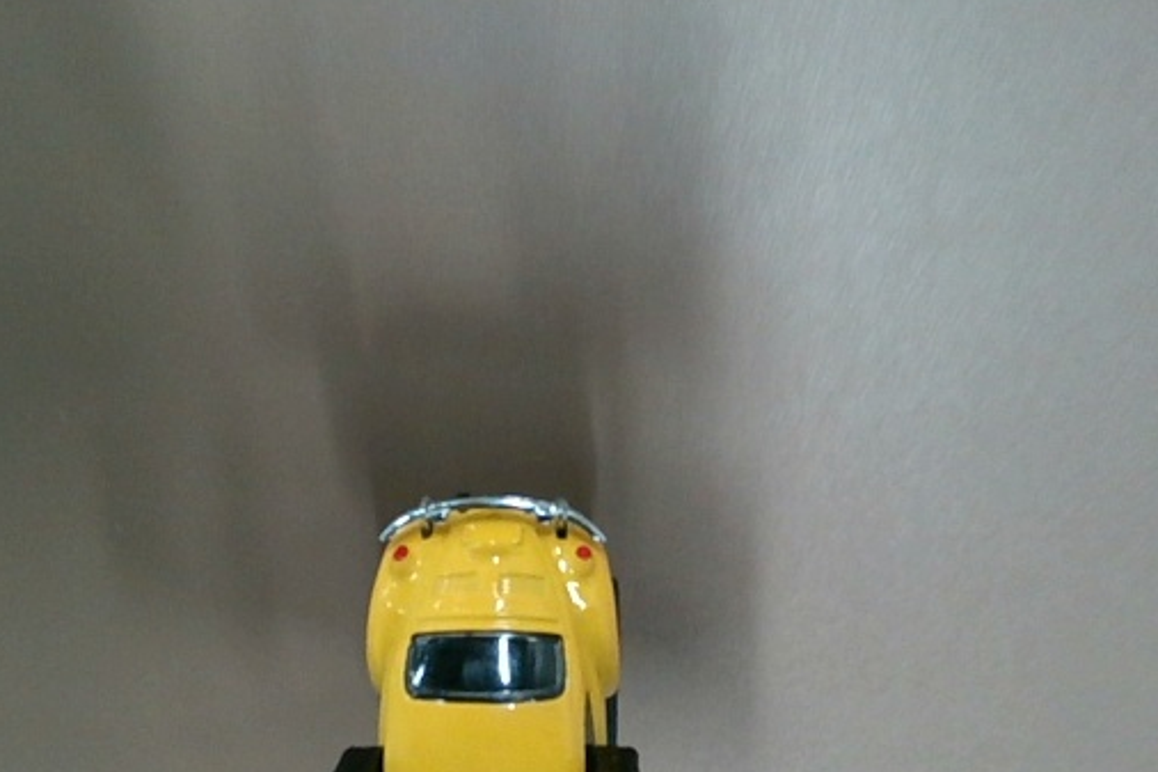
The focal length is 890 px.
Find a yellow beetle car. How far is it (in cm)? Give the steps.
Position in the image: (488, 692)
Endpoints: (383, 747), (584, 747)
Size in the image = 584 − 383 = 201 px
True size ≈ 3.3 cm
Distance from the camera = focal length × true size ÷ size in the image = 890 × 3.3 ÷ 201 = 14.6 cm
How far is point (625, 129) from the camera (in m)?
0.17
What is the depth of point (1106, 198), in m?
0.16
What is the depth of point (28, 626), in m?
0.21
